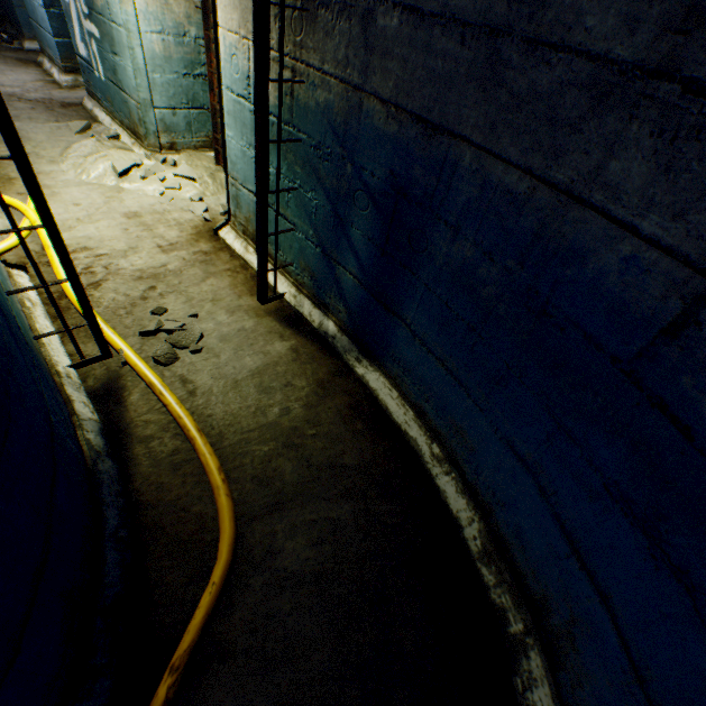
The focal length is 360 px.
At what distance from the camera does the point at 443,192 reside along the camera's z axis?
165 cm

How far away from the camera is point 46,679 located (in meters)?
1.07

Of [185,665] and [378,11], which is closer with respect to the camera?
[185,665]

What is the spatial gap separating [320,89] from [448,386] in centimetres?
180

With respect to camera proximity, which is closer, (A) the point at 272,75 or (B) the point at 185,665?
(B) the point at 185,665

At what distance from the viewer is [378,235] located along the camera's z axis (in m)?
2.08

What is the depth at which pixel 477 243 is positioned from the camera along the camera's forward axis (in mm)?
1571

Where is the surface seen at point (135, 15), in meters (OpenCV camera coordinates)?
(-2.10, -3.26, 3.49)

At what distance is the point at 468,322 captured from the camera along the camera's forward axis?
1735 mm

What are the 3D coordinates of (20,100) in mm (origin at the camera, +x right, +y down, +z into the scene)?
(-4728, -3591, 5157)

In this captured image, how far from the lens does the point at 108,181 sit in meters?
3.94

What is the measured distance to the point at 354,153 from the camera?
2008 millimetres

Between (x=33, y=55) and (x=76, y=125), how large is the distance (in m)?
4.19

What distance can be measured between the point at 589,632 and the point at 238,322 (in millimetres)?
2617

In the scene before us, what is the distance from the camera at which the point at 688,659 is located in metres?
0.99

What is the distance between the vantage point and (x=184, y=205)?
153 inches

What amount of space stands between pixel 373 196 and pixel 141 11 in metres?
3.59

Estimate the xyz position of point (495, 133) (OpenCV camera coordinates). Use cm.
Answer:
(54, -84, 137)

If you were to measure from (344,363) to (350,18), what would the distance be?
1926mm

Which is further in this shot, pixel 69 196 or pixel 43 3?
pixel 43 3

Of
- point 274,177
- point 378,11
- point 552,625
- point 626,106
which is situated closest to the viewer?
point 626,106

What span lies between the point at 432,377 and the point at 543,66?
4.63ft

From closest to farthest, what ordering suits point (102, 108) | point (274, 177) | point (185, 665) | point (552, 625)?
point (185, 665)
point (552, 625)
point (274, 177)
point (102, 108)
